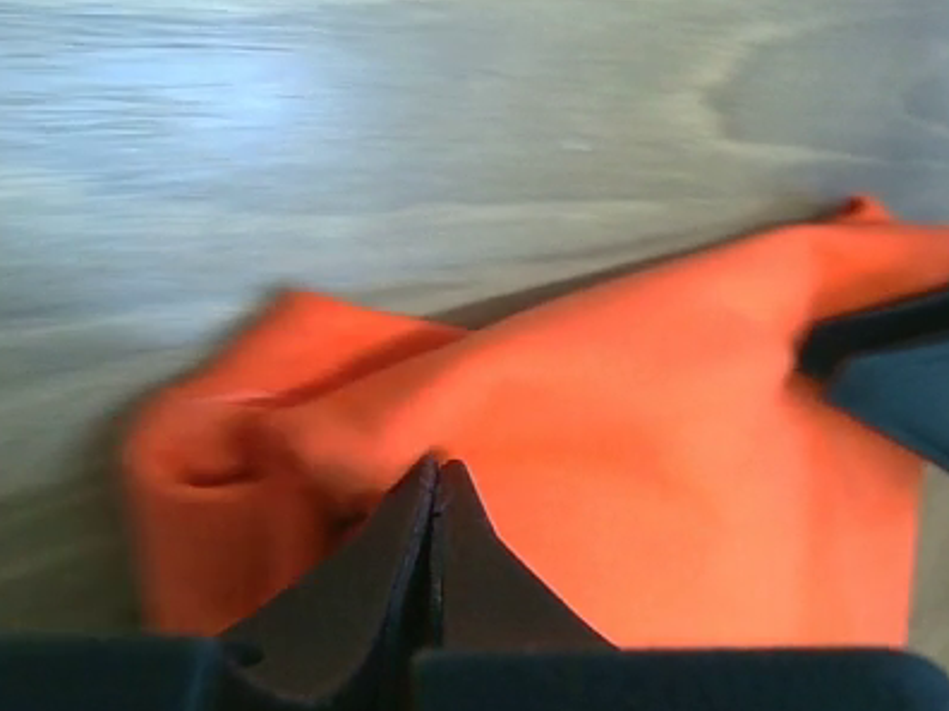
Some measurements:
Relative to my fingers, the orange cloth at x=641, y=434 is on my right.
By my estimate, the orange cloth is 8 inches from the camera.
